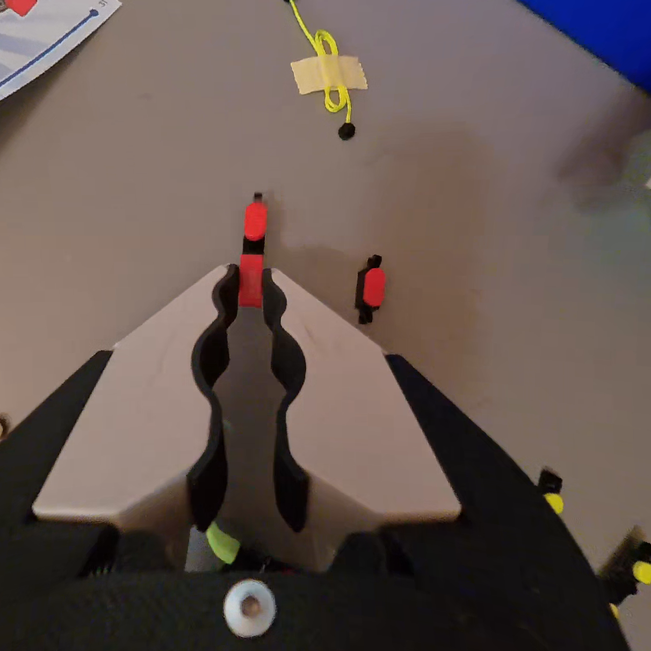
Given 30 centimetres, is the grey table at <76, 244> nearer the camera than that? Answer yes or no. Yes.
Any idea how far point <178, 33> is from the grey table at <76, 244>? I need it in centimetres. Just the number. 9.9
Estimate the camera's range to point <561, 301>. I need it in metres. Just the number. 0.227
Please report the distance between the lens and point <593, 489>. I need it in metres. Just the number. 0.218
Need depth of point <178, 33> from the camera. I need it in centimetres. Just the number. 16.8
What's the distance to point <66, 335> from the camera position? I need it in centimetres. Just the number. 13.7
